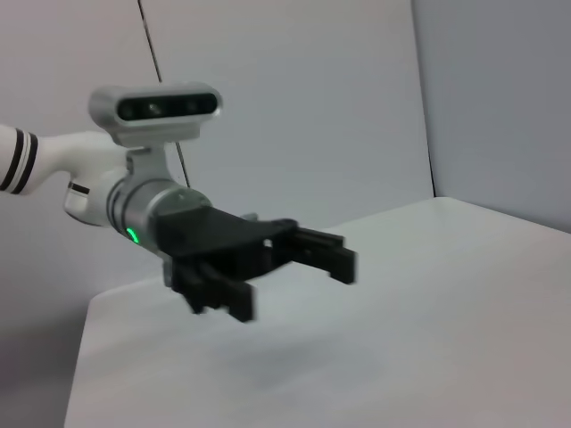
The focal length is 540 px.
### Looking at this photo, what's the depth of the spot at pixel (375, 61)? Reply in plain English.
The range from the camera to the spot at pixel (375, 61) is 834 mm.

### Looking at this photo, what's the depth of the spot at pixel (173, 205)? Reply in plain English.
The range from the camera to the spot at pixel (173, 205) is 432 mm.

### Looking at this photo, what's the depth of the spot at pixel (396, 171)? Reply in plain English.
The range from the camera to the spot at pixel (396, 171) is 895 mm.

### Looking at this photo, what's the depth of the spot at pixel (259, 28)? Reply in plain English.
The range from the camera to the spot at pixel (259, 28) is 766 mm.

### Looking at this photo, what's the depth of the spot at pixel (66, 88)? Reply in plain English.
The range from the camera to the spot at pixel (66, 88) is 707 mm.

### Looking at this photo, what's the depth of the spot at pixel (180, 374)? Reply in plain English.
The range from the camera to the spot at pixel (180, 374) is 527 mm.

